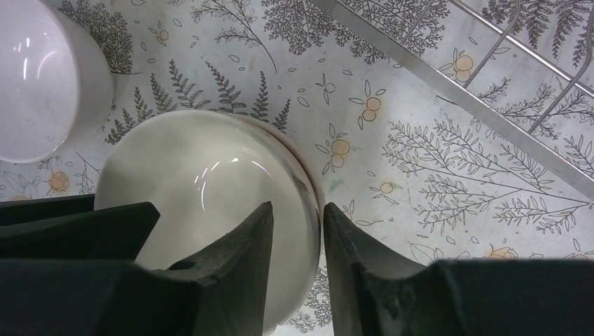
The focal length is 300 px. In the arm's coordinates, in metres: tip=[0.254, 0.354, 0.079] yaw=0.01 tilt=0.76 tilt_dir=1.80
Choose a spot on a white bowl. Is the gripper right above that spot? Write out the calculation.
White bowl: pixel (197, 162)
Where the gripper would land: (319, 183)
Gap right in the picture ≈ -0.067 m
Gap up in the picture ≈ 0.019 m
Picture right, in the arm's axes = (cos(yaw), sin(yaw)) = (cos(0.01), sin(0.01)) = (1.000, 0.010)
Picture up, in the arm's axes = (-sin(yaw), cos(yaw)) = (-0.010, 1.000)
Move = gap right * picture right + gap up * picture up = -0.067 * (1.000, 0.010) + 0.019 * (-0.010, 1.000) = (-0.067, 0.018) m
New position = tip + move = (0.254, 0.354) + (-0.067, 0.018) = (0.187, 0.372) m
Length of the move = sqrt((-0.067)^2 + 0.018^2) = 0.069 m
Lined up (within 0.02 m)? 0.069 >= 0.02, so no
